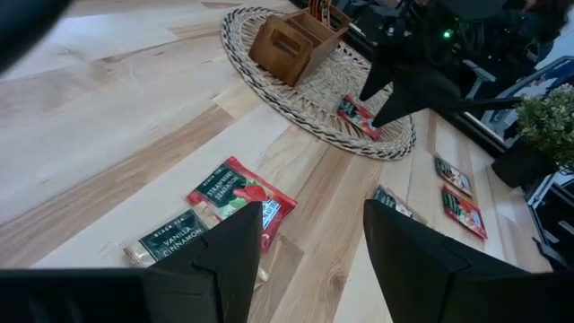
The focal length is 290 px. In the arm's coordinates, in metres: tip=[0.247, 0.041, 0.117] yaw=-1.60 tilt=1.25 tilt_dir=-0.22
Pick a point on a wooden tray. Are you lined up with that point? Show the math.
Wooden tray: pixel (291, 40)
Where the gripper would land, going straight down: below the picture
Error right in the picture ~ 0.013 m
Error up in the picture ~ 0.315 m
Picture right, in the arm's axes = (cos(yaw), sin(yaw)) = (cos(-1.60), sin(-1.60)) = (-0.029, -1.000)
Picture up, in the arm's axes = (-sin(yaw), cos(yaw)) = (1.000, -0.029)
Move = error right * picture right + error up * picture up = 0.013 * (-0.029, -1.000) + 0.315 * (1.000, -0.029) = (0.315, -0.022) m
Goal = tip + move = (0.247, 0.041) + (0.315, -0.022) = (0.562, 0.019) m
Length of the move = sqrt(0.315**2 + (-0.022)**2) = 0.316 m
Lined up (within 0.02 m)? 0.316 >= 0.02, so no
